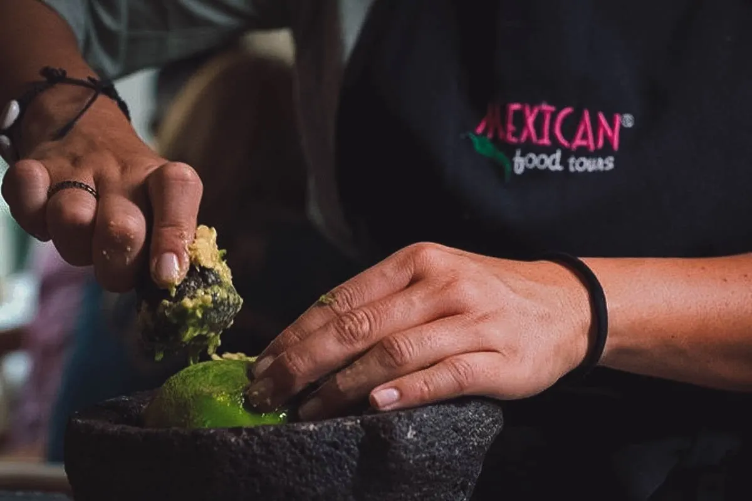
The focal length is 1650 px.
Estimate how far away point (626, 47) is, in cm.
88.1
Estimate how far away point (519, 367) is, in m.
0.69
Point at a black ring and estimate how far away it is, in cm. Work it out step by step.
Location: (71, 185)
Endpoints: (49, 187), (96, 191)
Apparent size = sqrt((96 - 49)^2 + (191 - 187)^2) = 47 px
Real size: about 2.1 cm
Depth = focal length * real size / apparent size = 1650 * 2.1 / 47 = 73.7 cm
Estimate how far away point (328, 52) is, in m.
0.94
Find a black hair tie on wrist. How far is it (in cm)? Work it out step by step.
Location: (595, 309)
Endpoints: (578, 258), (595, 366)
Apparent size = sqrt((595 - 578)^2 + (366 - 258)^2) = 109 px
Real size: about 4.9 cm
Depth = focal length * real size / apparent size = 1650 * 4.9 / 109 = 74.2 cm
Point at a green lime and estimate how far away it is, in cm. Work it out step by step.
Location: (207, 398)
Endpoints: (150, 402), (285, 413)
Apparent size = sqrt((285 - 150)^2 + (413 - 402)^2) = 135 px
Real size: about 5.5 cm
Depth = focal length * real size / apparent size = 1650 * 5.5 / 135 = 67.2 cm
